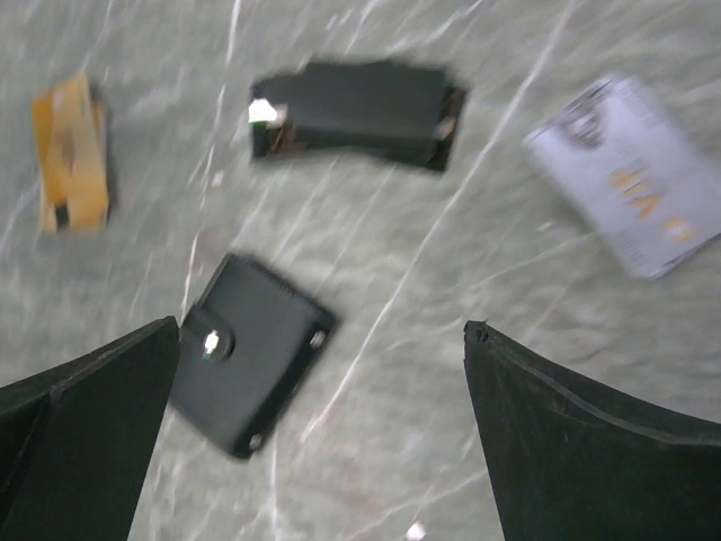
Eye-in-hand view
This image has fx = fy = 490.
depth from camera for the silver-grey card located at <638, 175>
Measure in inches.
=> 9.3 inches
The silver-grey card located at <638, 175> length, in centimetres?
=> 9.4 centimetres
